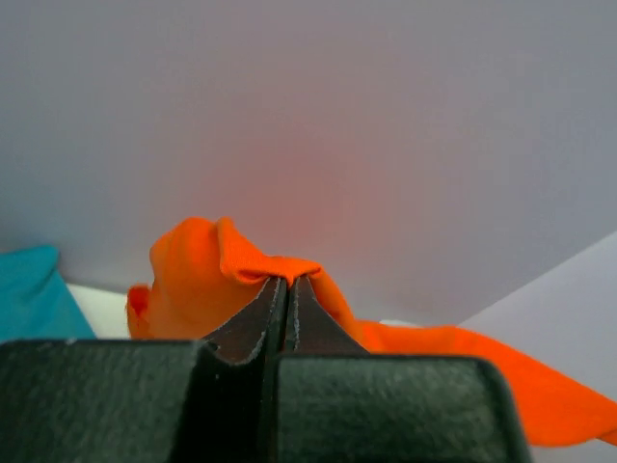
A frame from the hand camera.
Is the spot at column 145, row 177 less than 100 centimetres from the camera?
yep
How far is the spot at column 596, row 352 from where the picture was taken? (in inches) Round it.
~29 inches
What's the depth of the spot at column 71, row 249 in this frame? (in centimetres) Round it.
~61 centimetres
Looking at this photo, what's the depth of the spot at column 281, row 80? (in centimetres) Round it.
~43 centimetres
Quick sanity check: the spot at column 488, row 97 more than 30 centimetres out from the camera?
yep
